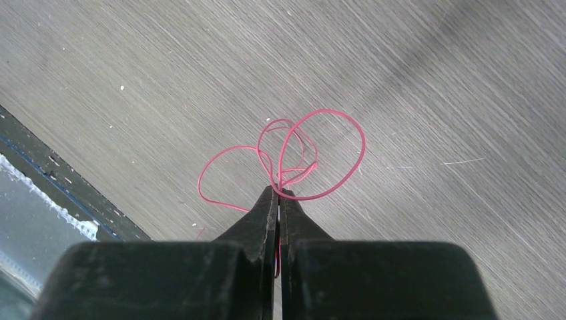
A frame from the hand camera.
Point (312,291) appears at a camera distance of 0.033 m.
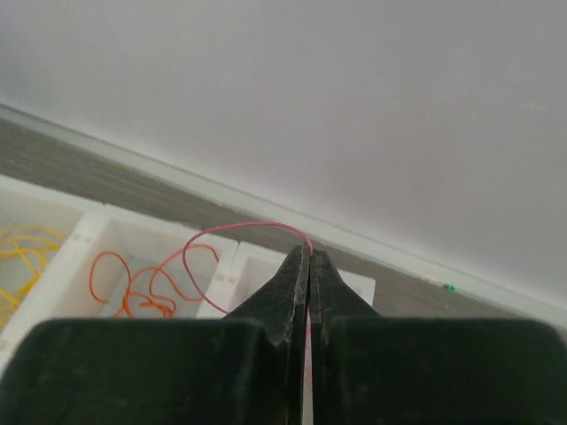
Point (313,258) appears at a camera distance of 0.130 m.
